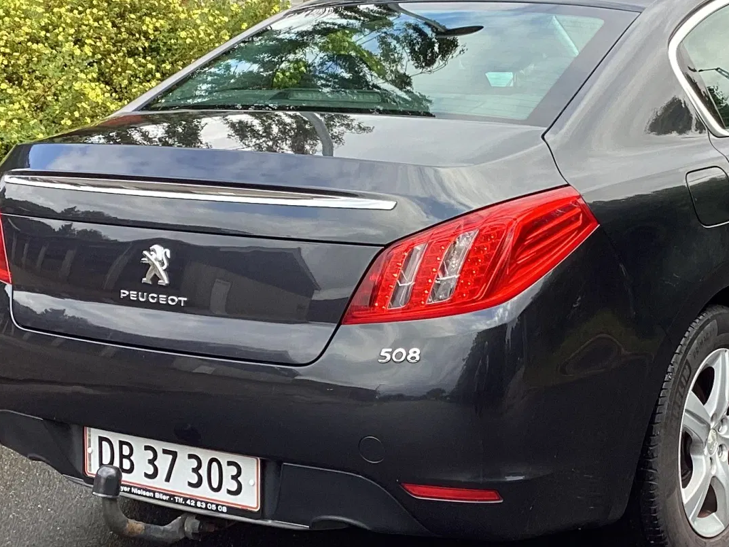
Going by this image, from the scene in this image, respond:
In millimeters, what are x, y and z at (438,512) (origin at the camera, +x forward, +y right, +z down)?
(3005, 159, 510)

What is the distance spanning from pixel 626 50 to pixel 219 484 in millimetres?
1520

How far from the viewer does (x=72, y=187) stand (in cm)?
338

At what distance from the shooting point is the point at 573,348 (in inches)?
119

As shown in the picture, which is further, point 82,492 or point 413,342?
point 82,492

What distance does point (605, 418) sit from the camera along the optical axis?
10.3 ft

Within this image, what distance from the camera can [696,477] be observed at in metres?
3.56

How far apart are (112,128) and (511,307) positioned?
1304mm

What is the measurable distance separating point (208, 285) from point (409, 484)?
62 cm

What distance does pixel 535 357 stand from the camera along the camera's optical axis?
9.70 feet

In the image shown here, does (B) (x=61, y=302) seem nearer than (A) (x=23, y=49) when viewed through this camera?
Yes

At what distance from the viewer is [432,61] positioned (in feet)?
12.6

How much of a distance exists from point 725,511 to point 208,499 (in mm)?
1391

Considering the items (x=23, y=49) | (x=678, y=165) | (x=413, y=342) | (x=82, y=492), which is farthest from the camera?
(x=23, y=49)

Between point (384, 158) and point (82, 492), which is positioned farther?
point (82, 492)

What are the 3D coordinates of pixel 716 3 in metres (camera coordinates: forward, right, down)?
(4.00, 1.01, -0.77)

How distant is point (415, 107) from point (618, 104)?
51cm

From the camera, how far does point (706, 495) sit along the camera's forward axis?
11.9ft

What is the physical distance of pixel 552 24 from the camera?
389 centimetres

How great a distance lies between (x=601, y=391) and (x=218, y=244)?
905 mm

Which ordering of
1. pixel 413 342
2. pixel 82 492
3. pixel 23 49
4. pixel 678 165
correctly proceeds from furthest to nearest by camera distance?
pixel 23 49, pixel 82 492, pixel 678 165, pixel 413 342

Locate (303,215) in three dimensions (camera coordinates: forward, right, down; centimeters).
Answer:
(303, -13, -12)

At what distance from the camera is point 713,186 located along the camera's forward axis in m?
3.52
